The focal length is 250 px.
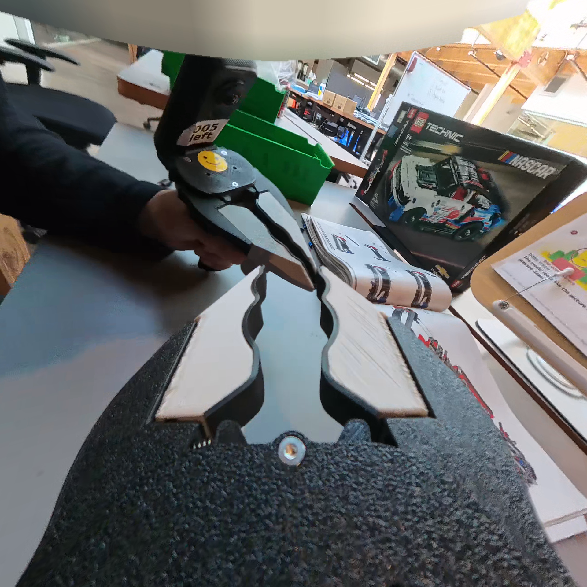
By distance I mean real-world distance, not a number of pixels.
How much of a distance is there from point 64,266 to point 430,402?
318 mm

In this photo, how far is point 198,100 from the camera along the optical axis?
0.171 m

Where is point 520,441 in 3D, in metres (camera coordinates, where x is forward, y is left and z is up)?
(0.275, -0.254, -0.166)

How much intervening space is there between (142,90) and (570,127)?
7971 mm

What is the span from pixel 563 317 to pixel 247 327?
436 mm

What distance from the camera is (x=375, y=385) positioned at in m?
0.070

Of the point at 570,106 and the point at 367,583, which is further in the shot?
the point at 570,106

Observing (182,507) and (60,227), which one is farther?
(60,227)

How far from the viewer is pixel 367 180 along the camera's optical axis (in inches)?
30.11

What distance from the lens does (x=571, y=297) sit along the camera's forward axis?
0.326 metres

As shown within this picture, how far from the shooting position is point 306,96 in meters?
3.445

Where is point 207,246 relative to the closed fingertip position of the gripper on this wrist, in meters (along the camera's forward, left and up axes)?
(0.088, 0.084, 0.032)

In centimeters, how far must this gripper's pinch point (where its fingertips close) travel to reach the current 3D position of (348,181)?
137.5

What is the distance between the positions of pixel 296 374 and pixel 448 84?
3799mm

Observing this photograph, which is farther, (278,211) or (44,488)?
(278,211)

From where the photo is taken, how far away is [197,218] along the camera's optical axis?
0.197 metres

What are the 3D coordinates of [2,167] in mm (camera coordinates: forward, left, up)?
(226, 267, 116)

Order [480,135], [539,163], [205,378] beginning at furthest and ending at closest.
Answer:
[480,135]
[539,163]
[205,378]

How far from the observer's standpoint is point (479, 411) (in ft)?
0.208

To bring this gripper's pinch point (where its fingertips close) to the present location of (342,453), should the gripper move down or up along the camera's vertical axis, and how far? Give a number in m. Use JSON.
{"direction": "down", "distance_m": 0.047}

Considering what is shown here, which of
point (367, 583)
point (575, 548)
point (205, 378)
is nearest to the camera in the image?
point (367, 583)

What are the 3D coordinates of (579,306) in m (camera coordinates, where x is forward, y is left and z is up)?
(0.319, -0.371, -0.017)

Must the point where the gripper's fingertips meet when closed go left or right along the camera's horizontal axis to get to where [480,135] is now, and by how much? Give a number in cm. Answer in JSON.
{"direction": "right", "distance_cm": 35.9}

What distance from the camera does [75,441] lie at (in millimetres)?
152

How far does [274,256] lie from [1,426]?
7.86 inches

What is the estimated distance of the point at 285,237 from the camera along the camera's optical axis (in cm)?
22.1

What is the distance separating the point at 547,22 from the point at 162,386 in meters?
8.443
